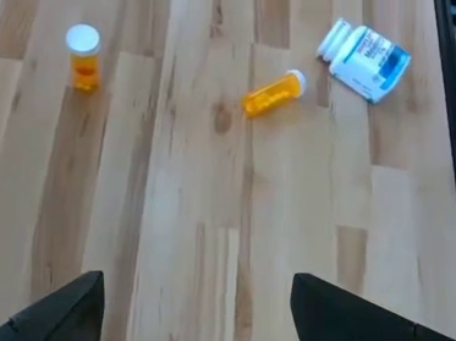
(1) The orange bottle at pixel (82, 38), left of the hand or right of it?
Solution: left
(2) Distance the end effector must still advance to come level with the orange bottle at pixel (82, 38), in inches? Leave out the unit.
Solution: 10.0
(3) To line the tool tip up with the orange bottle at pixel (82, 38), do you move up or down in the image?
Solution: up
